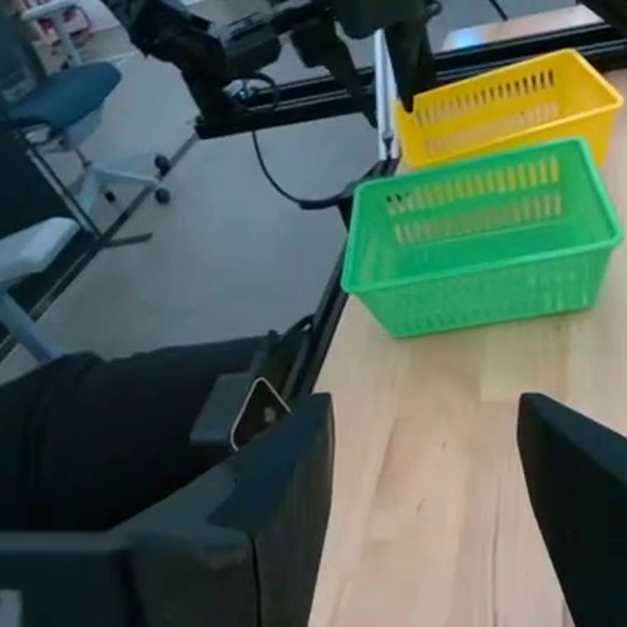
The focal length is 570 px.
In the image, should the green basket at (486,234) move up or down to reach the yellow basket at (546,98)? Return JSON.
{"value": "up"}
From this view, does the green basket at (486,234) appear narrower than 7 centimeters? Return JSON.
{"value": false}
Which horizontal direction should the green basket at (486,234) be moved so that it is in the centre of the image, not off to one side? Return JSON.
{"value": "left"}
